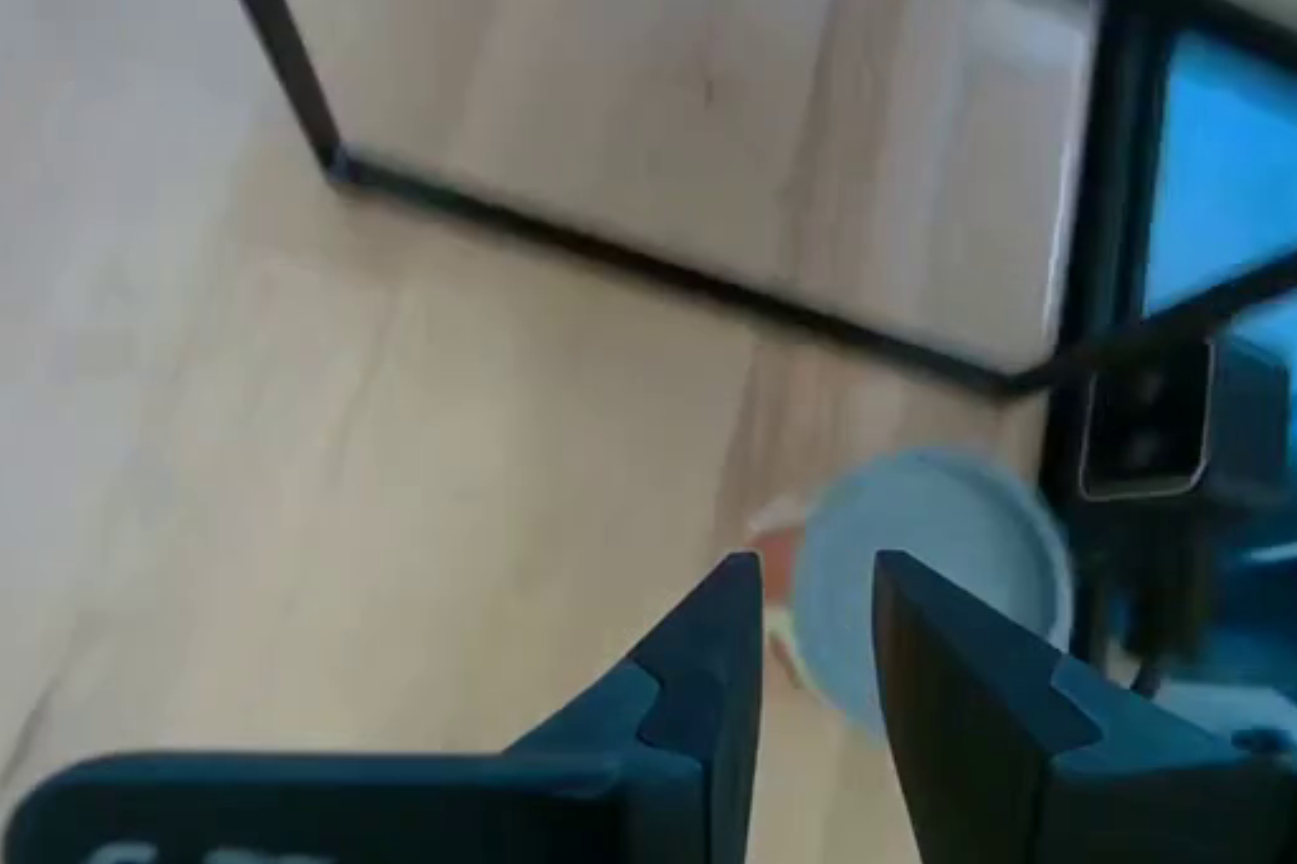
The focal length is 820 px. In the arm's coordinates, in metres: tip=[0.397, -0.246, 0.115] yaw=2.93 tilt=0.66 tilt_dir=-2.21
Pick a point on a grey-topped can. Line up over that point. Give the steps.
Grey-topped can: pixel (958, 543)
Where the gripper would land: (637, 618)
Gap right in the image ≈ 0.058 m
Gap up in the image ≈ 0.015 m
Image right, in the arm's axes = (cos(yaw), sin(yaw)) = (cos(2.93), sin(2.93)) = (-0.978, 0.210)
Image up, in the arm's axes = (-sin(yaw), cos(yaw)) = (-0.210, -0.978)
Move = gap right × image right + gap up × image up = 0.058 × (-0.978, 0.210) + 0.015 × (-0.210, -0.978) = (-0.060, -0.002) m
Target = tip + move = (0.397, -0.246) + (-0.060, -0.002) = (0.337, -0.248) m
Length of the move = √((-0.060)² + (-0.002)²) = 0.060 m
Lined up before moving (within 0.02 m)? 0.060 ≥ 0.02, so no
